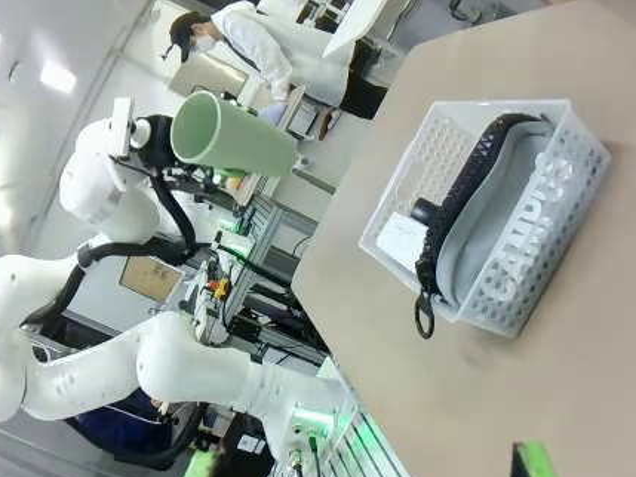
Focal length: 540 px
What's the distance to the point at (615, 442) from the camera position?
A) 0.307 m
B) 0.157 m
A)
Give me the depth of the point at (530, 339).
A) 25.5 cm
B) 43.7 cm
B)
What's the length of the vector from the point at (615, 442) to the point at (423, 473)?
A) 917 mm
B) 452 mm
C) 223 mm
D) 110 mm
C)
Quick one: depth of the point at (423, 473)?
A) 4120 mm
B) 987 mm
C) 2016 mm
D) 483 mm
D)
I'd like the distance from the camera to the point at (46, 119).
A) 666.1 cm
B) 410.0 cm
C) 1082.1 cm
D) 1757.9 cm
B)
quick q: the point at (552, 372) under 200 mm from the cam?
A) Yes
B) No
B)
